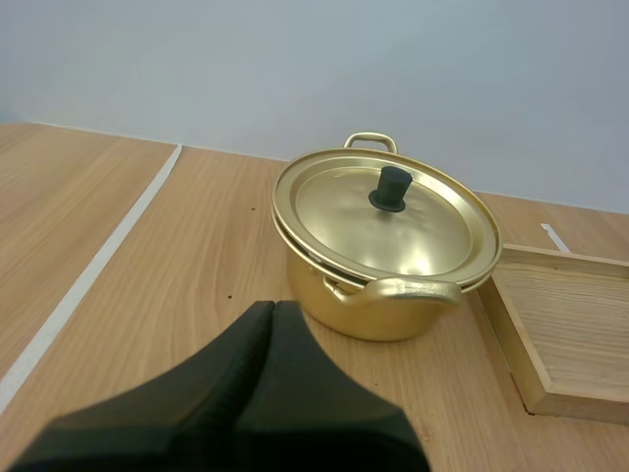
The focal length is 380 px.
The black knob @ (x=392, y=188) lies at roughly 10.7 inches from the camera.
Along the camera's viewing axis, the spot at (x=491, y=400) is 10.2 inches out.
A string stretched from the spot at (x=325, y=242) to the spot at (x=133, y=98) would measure 13.4 inches.
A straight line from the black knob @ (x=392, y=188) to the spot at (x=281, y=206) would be 3.1 inches long.
